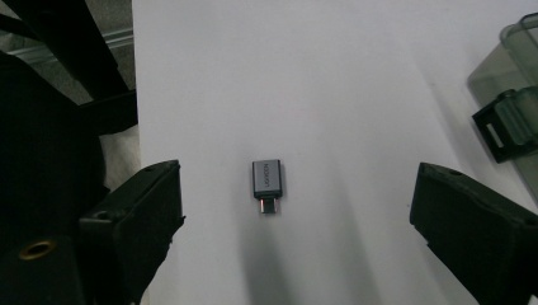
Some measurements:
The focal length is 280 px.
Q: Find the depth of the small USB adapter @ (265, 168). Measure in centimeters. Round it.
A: About 14 cm from the camera.
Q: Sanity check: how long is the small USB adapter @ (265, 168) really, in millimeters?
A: Maybe 26 mm.
